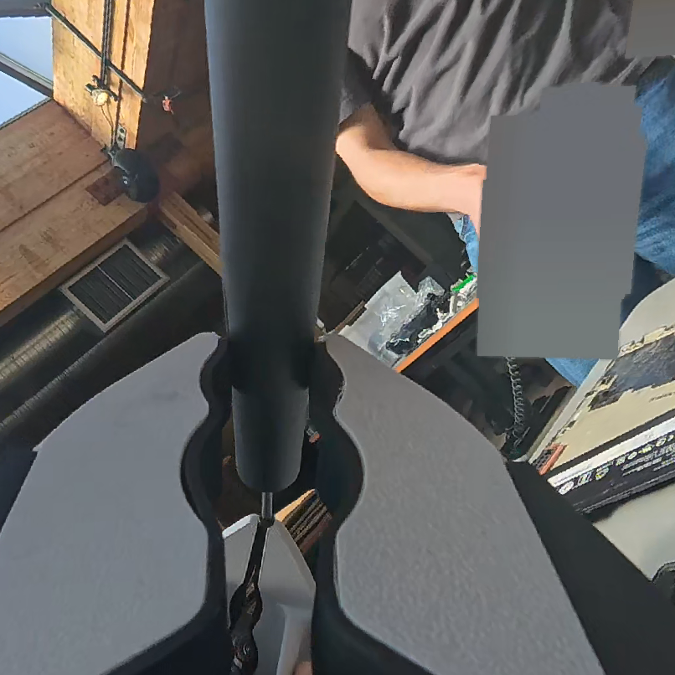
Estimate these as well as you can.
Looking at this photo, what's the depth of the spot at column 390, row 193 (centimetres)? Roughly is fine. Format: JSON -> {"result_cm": 103}
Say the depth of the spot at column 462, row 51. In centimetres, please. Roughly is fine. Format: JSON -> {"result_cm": 92}
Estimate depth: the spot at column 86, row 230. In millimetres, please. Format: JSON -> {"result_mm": 4872}
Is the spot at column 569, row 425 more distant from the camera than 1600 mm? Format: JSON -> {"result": false}
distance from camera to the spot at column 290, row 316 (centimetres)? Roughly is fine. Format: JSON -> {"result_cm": 11}
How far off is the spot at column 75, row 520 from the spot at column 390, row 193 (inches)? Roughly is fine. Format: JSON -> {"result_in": 39}
